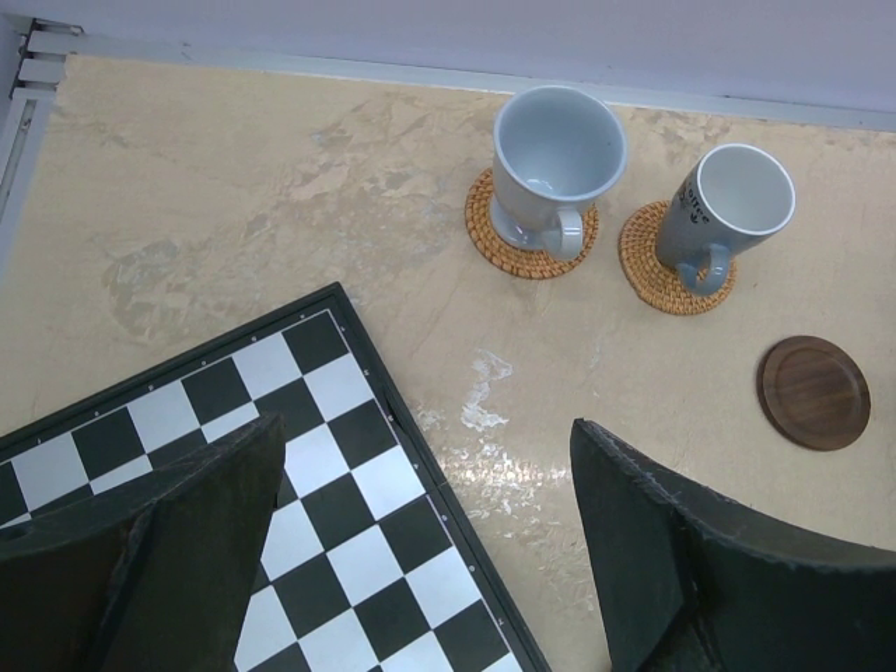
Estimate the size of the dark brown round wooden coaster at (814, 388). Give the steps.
Physical size ≈ 9.0 cm
Edges: (770, 349), (857, 436)
Size in the image = √((857 - 770)² + (436 - 349)²) = 123 px
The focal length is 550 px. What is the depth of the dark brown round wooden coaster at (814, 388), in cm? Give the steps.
Distance = focal length · physical size / size in the image = 550 · 9.0 / 123 = 40.2 cm
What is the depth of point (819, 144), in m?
0.495
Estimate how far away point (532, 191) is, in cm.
33.5
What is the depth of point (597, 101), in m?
0.350
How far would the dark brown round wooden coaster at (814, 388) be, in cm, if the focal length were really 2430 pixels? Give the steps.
Distance = focal length · physical size / size in the image = 2430 · 9.0 / 123 = 177.8 cm
